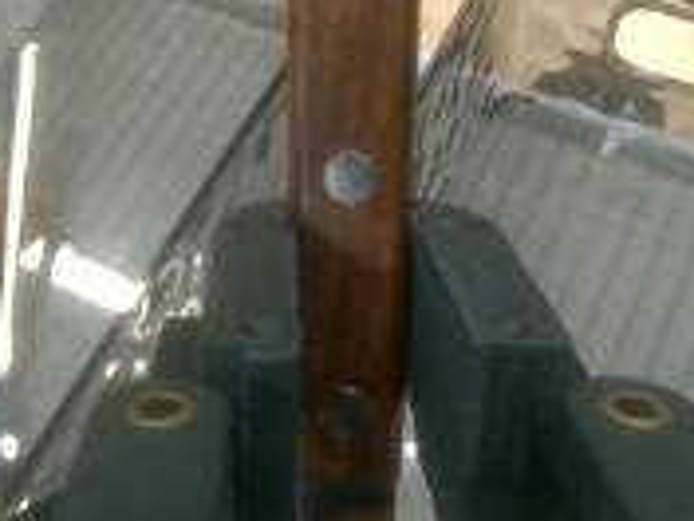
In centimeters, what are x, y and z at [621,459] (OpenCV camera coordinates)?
(1.9, 1.4, 6.4)

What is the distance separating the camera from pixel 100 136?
31.8cm

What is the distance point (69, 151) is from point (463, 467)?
0.273 m

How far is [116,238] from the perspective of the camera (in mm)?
298

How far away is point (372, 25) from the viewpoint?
0.261 feet

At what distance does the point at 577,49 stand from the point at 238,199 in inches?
4.99

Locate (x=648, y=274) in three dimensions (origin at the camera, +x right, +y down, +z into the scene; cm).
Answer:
(9.5, 0.4, 28.1)

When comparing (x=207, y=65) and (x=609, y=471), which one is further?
(x=207, y=65)

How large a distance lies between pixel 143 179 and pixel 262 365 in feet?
0.827

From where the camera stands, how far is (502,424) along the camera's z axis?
0.240 ft

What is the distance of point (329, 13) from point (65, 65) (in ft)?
0.931

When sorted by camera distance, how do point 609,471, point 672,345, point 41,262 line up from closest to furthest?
point 609,471, point 672,345, point 41,262

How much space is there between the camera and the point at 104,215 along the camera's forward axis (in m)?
0.303

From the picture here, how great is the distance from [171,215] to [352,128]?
0.747ft

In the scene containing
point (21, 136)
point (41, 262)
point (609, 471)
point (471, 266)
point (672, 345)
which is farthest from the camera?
point (21, 136)

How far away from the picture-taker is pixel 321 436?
9.1cm

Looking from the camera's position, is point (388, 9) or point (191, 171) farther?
point (191, 171)

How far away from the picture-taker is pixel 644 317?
275mm

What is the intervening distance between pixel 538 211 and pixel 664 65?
2.35 inches

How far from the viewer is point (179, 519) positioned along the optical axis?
5.5 centimetres

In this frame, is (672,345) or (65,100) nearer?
(672,345)

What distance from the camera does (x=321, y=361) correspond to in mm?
89

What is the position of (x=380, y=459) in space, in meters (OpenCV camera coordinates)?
(0.003, 0.021, 0.092)
